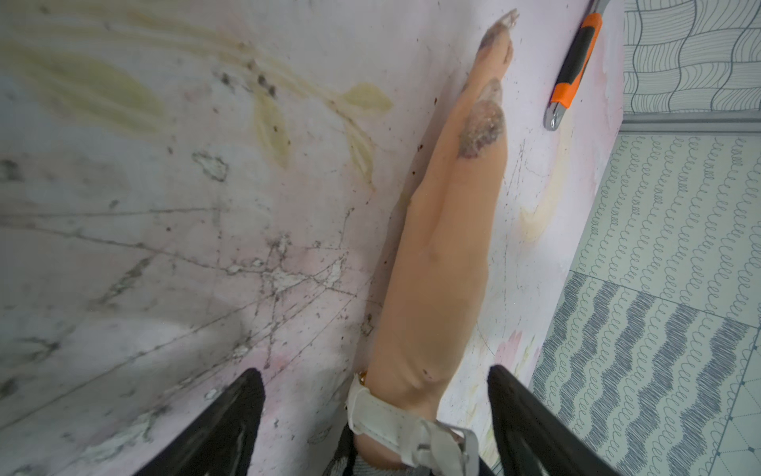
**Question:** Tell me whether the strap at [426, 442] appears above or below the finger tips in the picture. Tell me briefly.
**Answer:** The strap at [426, 442] appears below the finger tips in the picture.

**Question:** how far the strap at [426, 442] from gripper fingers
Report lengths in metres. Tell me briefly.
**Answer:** The strap at [426, 442] is located 0.035 m from the end effector's fingertips.

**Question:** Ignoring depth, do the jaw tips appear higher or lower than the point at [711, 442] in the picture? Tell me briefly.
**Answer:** In the picture, the jaw tips appear higher than the point at [711, 442].

